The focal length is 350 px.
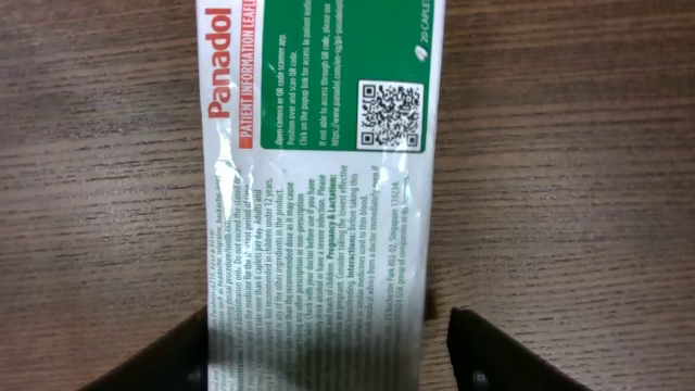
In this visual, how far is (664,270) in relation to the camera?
10.5cm

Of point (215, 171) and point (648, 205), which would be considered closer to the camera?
point (215, 171)

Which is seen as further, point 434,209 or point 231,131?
point 434,209

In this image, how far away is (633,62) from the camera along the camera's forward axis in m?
0.10

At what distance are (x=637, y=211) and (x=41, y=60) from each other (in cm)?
18.1

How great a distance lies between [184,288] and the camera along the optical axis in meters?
0.11

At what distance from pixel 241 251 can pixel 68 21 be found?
89 millimetres

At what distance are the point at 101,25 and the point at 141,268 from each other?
7.2 centimetres

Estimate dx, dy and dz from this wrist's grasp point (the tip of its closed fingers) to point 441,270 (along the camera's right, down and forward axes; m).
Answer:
(0.029, -0.012, 0.011)

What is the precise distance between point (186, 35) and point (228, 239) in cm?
6.5

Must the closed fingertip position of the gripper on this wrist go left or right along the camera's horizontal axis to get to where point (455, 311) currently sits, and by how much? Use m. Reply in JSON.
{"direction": "right", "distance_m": 0.029}

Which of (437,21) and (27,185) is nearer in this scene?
(437,21)

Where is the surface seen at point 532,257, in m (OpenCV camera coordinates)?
(0.057, 0.019, 0.105)

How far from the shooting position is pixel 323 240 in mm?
74

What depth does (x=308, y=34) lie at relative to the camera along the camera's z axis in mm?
69

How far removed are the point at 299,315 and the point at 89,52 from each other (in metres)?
0.10

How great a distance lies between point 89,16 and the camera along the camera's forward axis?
100 mm

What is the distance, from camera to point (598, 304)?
10.7cm

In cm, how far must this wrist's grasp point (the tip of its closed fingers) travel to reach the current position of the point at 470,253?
4.3

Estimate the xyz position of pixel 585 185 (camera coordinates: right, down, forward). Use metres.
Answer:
(0.071, -0.003, 0.103)

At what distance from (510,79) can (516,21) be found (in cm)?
1.6

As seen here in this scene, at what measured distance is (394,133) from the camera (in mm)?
71

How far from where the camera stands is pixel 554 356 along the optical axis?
4.27 inches

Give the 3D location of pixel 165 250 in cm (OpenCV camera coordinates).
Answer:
(-5.5, 1.7, 10.7)

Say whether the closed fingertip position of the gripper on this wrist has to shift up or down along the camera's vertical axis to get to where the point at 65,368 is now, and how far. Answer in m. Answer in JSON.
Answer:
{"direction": "down", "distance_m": 0.021}
